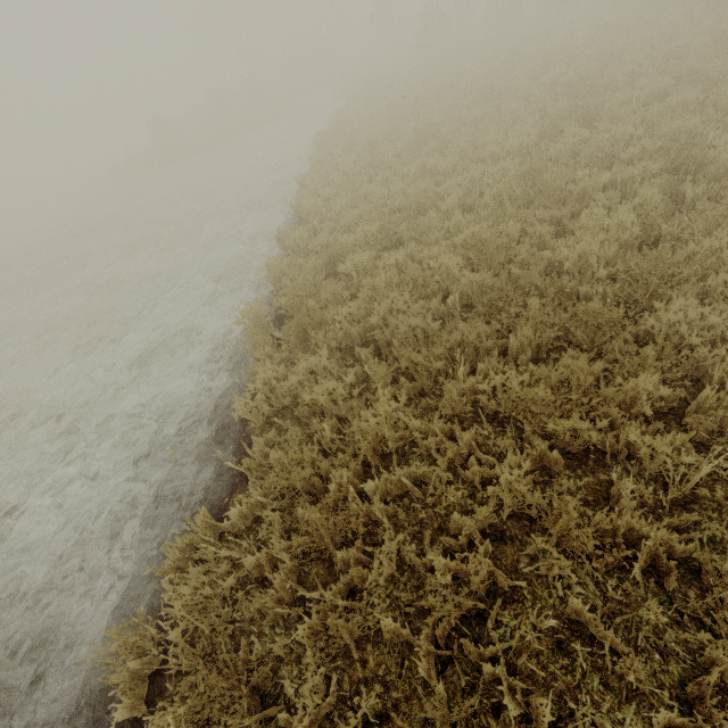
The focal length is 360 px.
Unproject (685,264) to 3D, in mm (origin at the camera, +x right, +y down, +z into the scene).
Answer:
(3430, -1062, 3885)

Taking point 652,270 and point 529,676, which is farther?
point 652,270

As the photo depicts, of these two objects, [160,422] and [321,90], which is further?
[321,90]

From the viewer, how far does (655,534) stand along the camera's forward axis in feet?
7.97

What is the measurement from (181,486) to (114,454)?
168cm

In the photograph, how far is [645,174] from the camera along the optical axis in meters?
5.88

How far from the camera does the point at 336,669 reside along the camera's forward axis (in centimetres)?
268

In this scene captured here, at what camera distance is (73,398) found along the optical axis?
6.85m

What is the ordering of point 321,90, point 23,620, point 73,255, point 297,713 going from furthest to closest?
1. point 321,90
2. point 73,255
3. point 23,620
4. point 297,713

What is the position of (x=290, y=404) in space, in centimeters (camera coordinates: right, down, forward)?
(-95, 52, 471)

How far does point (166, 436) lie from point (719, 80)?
13058 mm

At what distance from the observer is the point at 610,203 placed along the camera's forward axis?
5.69 meters

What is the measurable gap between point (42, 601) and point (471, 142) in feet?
37.1

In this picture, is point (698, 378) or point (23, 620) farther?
point (23, 620)

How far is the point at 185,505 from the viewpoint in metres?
4.24

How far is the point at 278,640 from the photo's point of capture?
288 cm

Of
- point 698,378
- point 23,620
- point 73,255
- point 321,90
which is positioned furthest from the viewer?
point 321,90

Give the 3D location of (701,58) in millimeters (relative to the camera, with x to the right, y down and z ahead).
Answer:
(7753, -7021, 8367)

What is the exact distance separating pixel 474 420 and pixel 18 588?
5.45m

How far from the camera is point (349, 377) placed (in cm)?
406
